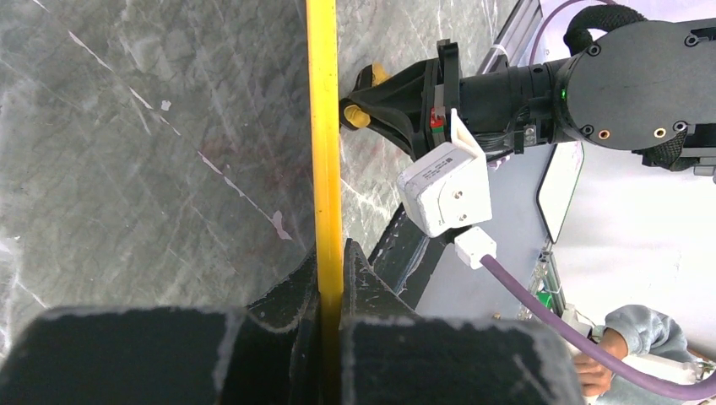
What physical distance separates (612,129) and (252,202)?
0.249m

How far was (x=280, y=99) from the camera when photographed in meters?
0.312

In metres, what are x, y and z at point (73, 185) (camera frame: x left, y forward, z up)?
(0.170, 0.217, 0.012)

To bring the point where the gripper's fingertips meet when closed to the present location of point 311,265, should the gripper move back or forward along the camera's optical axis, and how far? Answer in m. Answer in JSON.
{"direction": "back", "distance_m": 0.039}

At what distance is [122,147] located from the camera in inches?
9.14

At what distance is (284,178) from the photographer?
32.5 cm

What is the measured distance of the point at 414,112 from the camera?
26.6cm

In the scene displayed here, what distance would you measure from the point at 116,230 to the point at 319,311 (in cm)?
21.8

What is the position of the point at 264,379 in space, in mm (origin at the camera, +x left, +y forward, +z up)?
(11, 44, -21)

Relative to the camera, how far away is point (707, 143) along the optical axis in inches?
8.53

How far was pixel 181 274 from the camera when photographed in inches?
10.60

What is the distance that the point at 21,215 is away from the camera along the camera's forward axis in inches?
7.94

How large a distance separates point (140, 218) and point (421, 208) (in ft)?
0.616

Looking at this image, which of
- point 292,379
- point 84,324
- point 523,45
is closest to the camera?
point 84,324

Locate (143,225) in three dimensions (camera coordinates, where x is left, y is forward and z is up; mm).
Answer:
(146, 247, -14)

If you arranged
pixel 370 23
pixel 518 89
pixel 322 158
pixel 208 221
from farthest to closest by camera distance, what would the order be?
1. pixel 370 23
2. pixel 208 221
3. pixel 518 89
4. pixel 322 158

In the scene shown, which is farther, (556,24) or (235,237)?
(556,24)

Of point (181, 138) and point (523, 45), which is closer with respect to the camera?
point (181, 138)

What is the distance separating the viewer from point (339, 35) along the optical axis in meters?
0.348

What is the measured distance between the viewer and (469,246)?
213mm

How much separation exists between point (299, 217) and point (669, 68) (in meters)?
0.274

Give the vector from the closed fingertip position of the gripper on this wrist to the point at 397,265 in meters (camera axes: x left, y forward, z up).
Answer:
(-0.057, 0.309, -0.058)

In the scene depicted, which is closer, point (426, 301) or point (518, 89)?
point (518, 89)

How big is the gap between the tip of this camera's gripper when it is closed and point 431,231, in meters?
0.076

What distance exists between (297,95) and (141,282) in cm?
19.3

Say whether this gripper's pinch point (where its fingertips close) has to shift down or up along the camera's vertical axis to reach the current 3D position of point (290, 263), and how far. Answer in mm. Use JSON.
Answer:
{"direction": "down", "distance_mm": 37}

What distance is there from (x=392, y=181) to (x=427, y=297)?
186 mm
